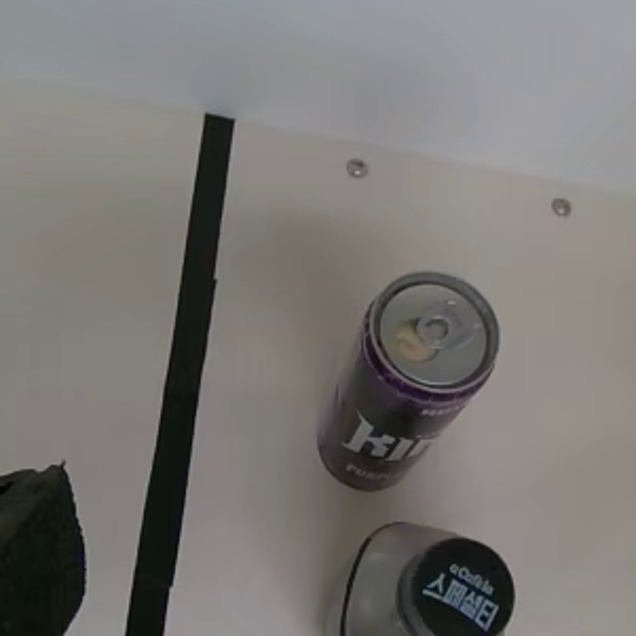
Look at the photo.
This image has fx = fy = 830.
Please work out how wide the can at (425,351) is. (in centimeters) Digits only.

5.4

